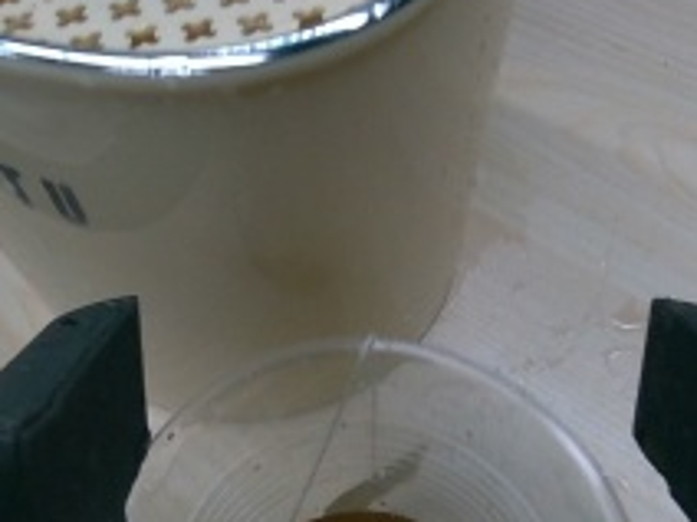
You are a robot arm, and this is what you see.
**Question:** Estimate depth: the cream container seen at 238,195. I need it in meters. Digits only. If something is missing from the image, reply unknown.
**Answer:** 0.121

